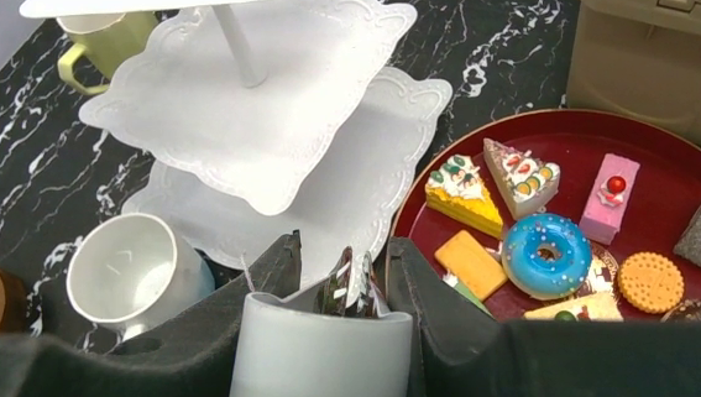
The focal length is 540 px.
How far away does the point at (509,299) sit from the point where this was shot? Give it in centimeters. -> 42.2 cm
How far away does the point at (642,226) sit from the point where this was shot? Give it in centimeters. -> 43.3 cm
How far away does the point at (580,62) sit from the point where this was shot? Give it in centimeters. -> 43.6 cm
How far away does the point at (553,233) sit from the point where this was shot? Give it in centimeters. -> 41.4 cm
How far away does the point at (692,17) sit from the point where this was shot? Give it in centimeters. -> 32.5 cm
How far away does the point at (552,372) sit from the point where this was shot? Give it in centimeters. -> 3.2 cm
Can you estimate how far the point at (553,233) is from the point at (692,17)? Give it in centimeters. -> 17.6 cm
